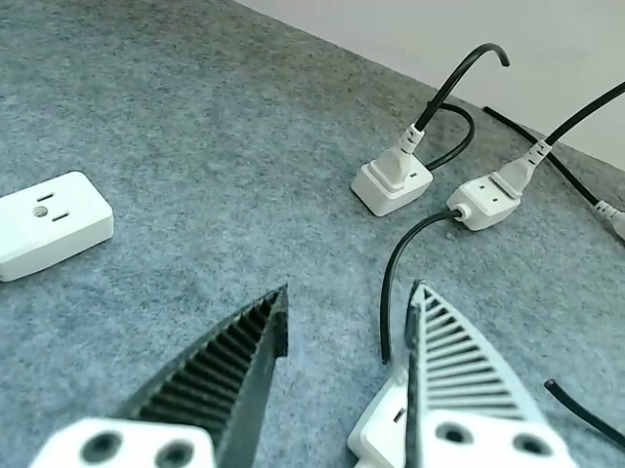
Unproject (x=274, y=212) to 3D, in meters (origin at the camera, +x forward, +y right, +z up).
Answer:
(0.250, -0.021, 0.012)

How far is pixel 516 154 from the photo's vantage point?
1.238 feet

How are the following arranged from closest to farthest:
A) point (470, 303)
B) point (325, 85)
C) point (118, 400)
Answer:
point (118, 400)
point (470, 303)
point (325, 85)

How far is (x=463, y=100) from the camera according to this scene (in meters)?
0.41

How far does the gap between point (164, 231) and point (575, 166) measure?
0.36 m

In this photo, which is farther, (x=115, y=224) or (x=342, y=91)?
(x=342, y=91)

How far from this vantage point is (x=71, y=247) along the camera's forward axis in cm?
19.0

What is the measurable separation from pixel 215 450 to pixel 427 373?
2.00 inches

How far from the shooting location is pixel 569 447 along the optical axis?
0.701 ft

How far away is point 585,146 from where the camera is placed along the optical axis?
16.30 inches

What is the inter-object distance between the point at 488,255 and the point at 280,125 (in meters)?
0.16

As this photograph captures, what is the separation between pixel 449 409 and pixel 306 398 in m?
0.11

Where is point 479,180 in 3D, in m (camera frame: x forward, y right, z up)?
(0.296, 0.112, 0.036)

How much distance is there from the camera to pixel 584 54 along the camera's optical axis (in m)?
0.36

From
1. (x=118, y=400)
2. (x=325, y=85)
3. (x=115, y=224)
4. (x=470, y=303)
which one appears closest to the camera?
(x=118, y=400)

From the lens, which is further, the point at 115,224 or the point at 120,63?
the point at 120,63

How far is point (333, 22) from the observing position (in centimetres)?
38.6

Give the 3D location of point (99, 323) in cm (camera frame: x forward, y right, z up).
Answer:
(18.3, -8.8, -3.7)

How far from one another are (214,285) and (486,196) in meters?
0.18

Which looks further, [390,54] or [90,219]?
[390,54]

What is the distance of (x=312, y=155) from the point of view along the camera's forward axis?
291 mm

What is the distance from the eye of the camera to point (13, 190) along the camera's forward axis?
208 mm

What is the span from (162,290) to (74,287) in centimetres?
3.5
